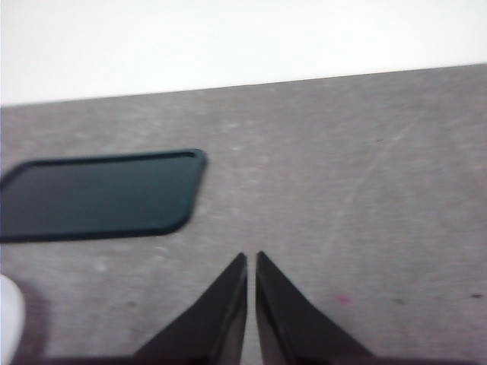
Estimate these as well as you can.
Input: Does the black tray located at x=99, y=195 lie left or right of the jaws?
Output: left
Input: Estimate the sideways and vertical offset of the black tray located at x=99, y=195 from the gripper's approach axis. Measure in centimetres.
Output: The gripper should go 17.4 cm left and 8.7 cm down.
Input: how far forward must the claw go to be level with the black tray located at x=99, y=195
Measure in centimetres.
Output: Something like 26.2 cm.
